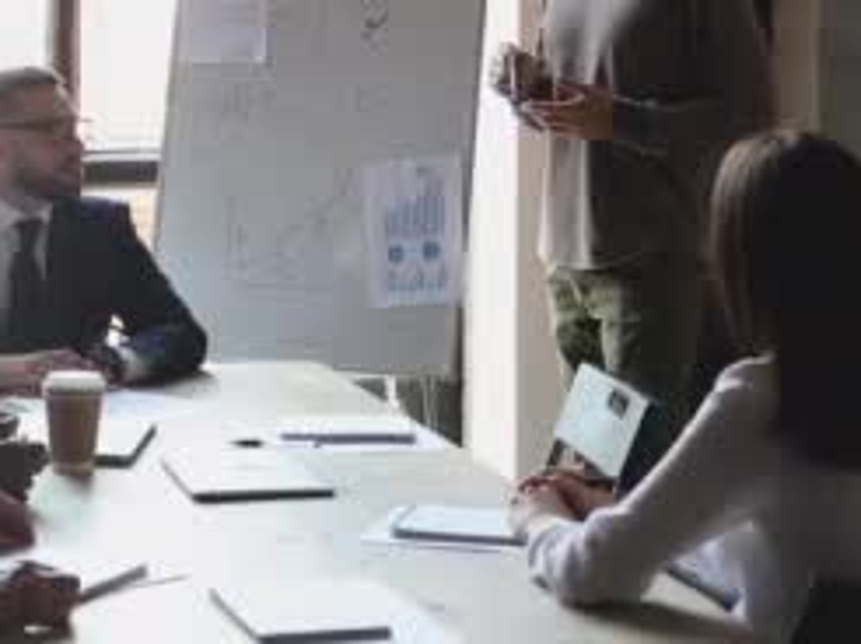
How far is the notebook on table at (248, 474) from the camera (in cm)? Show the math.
Edge pixels: (167, 474), (321, 475)
True size ≈ 18.6 cm
Size in pixels = √((321 - 167)² + (475 - 474)²) = 154 px
Focal length ≈ 2110 px
Distance = focal length × true size / size in pixels = 2110 × 18.6 / 154 = 254.8 cm
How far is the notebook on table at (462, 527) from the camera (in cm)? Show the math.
Edge pixels: (389, 523), (516, 528)
True size ≈ 13.8 cm
Size in pixels = √((516 - 389)² + (528 - 523)²) = 127 px
Distance = focal length × true size / size in pixels = 2110 × 13.8 / 127 = 229.3 cm
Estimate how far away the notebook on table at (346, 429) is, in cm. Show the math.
Edge pixels: (275, 432), (416, 429)
True size ≈ 18.9 cm
Size in pixels = √((416 - 275)² + (432 - 429)²) = 141 px
Distance = focal length × true size / size in pixels = 2110 × 18.9 / 141 = 282.8 cm
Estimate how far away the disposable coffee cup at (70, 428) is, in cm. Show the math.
Edge pixels: (74, 369), (74, 474)
True size ≈ 12.8 cm
Size in pixels = 474 - 369 = 105 px
Distance = focal length × true size / size in pixels = 2110 × 12.8 / 105 = 257.2 cm
